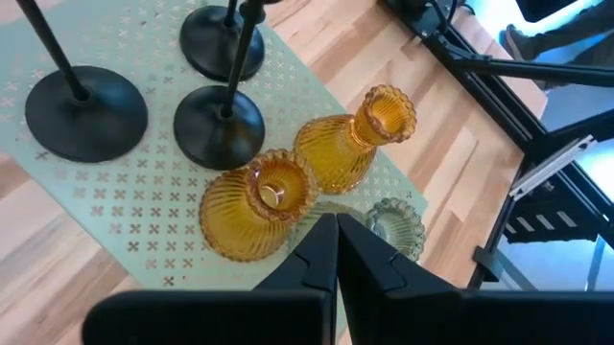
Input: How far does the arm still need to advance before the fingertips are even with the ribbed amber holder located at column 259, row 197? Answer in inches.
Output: ~2.1 inches
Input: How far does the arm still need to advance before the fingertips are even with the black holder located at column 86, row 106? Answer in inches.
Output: ~4.1 inches
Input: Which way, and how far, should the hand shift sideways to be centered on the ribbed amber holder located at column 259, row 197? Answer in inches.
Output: left: 1.4 inches
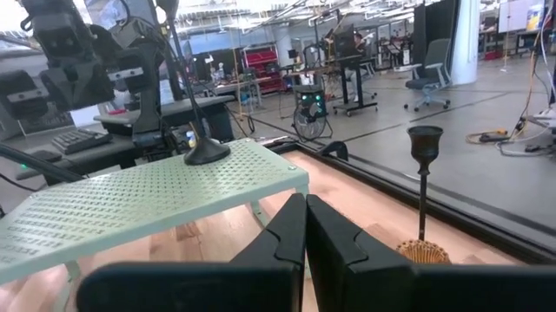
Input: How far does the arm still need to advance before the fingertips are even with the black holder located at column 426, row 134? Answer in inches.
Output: ~6.0 inches
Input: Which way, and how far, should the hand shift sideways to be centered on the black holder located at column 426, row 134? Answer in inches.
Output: right: 4.9 inches
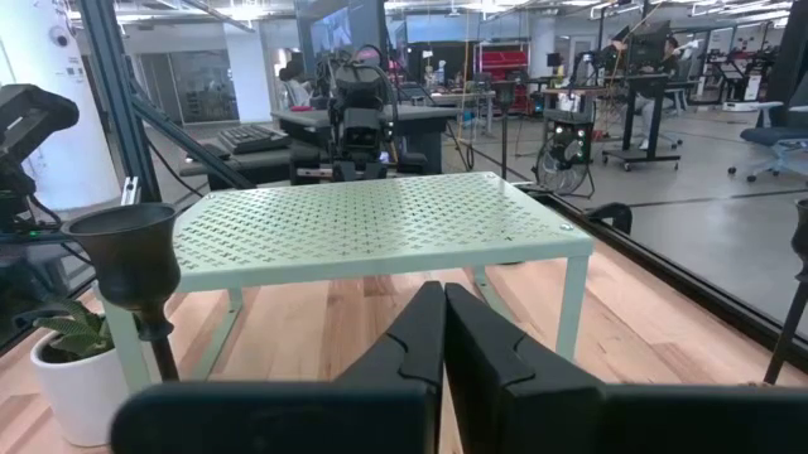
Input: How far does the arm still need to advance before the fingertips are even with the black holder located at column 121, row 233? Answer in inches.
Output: ~0.9 inches
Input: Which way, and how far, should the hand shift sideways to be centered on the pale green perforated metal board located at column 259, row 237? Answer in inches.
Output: left: 4.7 inches
